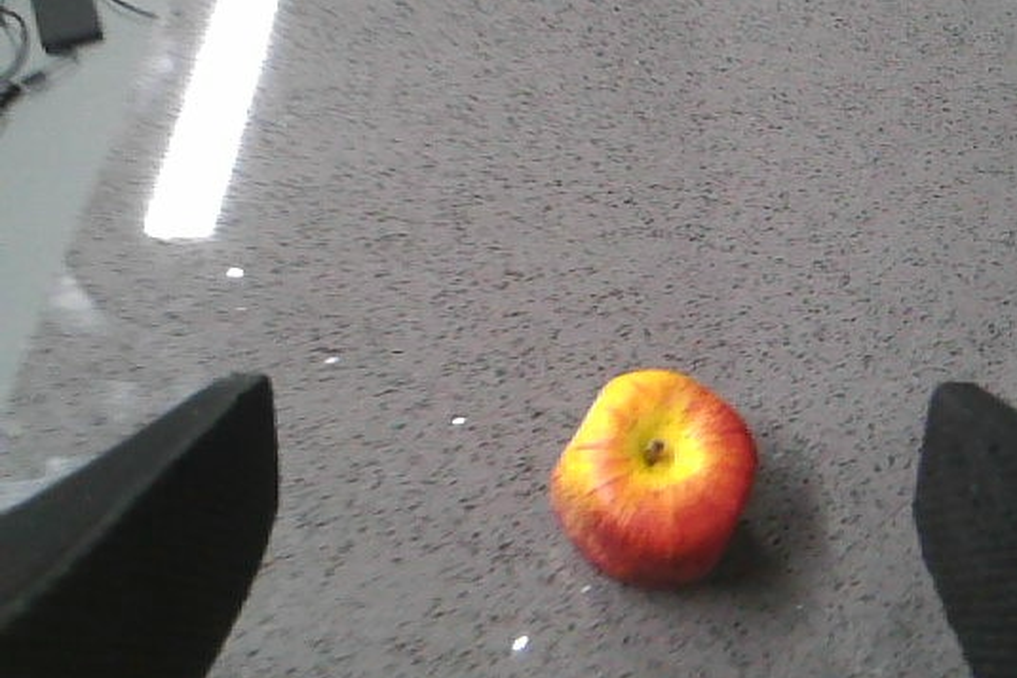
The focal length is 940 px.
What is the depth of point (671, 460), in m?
0.31
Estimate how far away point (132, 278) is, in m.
0.42
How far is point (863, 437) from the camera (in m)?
0.39
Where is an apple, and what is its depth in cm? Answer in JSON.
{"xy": [656, 468], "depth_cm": 31.2}
